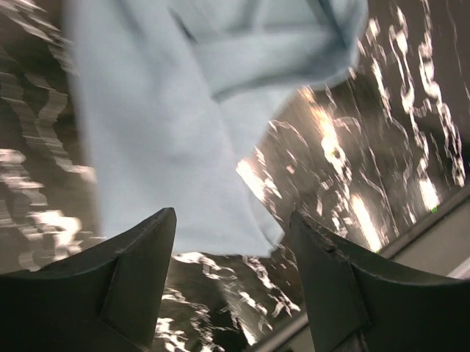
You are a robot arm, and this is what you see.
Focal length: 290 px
Relative to the gripper, is the cloth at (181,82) on the left?
Answer: yes
Estimate the camera's range to the cloth.
Answer: 0.270 meters
